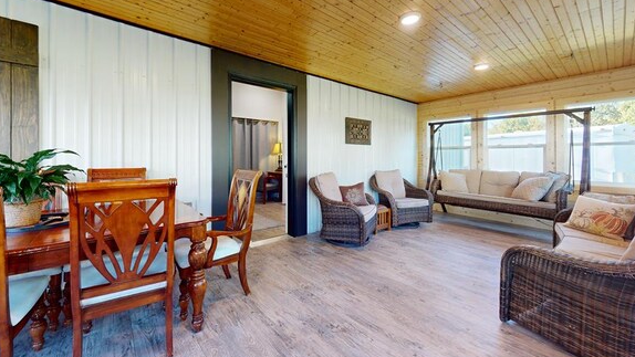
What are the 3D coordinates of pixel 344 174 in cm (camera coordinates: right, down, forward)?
(46, -7, 489)

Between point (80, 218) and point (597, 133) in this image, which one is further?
point (597, 133)

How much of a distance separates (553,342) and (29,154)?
13.0 feet

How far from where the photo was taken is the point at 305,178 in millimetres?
4243

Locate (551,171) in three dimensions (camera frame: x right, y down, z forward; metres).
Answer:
(3.86, -0.10, 4.76)

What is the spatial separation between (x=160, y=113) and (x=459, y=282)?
3411 mm

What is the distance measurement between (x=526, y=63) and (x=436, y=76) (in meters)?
1.12

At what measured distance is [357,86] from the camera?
502 centimetres

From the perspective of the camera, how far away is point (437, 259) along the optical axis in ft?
10.7

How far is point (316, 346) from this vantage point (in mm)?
1706

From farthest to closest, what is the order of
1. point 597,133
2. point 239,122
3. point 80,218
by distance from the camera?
point 239,122 > point 597,133 > point 80,218

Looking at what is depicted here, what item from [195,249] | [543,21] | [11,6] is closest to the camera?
[195,249]

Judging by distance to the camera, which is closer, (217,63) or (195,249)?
(195,249)

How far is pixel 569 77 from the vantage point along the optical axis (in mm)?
4620

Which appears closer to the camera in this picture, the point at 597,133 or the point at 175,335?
the point at 175,335

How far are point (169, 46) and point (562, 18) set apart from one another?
12.6 ft

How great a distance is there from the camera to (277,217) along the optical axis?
5371 millimetres

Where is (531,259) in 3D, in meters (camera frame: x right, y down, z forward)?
(1.37, 0.52, 1.83)

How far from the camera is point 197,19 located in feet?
8.50

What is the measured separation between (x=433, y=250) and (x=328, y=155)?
211cm

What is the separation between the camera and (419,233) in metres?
4.38

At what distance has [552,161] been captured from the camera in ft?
15.9

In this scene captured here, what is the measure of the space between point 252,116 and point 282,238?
428 centimetres
